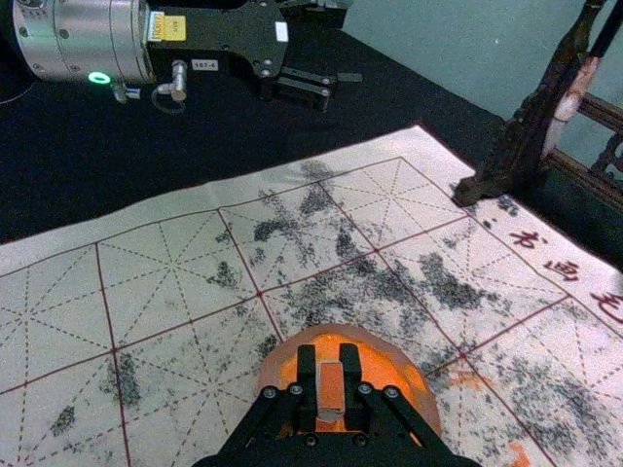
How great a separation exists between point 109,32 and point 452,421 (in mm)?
314

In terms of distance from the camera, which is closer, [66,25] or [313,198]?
[66,25]

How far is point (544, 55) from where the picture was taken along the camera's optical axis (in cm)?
39.3

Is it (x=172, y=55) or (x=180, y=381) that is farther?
(x=172, y=55)

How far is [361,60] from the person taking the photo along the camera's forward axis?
0.582 m

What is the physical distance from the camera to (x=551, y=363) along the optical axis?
23.5cm

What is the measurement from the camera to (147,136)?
16.24 inches

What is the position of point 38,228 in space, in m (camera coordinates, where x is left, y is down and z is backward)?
(0.221, -0.005, -0.310)

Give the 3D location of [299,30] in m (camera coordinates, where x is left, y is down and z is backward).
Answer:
(0.017, -0.362, -0.678)

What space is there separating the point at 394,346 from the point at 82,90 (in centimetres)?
49.2

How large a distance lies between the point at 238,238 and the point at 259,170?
9.4cm

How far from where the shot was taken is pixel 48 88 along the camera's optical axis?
484 mm

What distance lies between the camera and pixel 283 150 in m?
0.401

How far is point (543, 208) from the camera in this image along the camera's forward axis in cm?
34.0

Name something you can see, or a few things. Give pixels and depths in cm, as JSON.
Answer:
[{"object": "small orange-ended block", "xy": [331, 391], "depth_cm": 14.0}]

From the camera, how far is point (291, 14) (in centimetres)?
29.2

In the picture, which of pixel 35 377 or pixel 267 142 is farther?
pixel 267 142

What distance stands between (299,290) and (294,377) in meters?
0.073
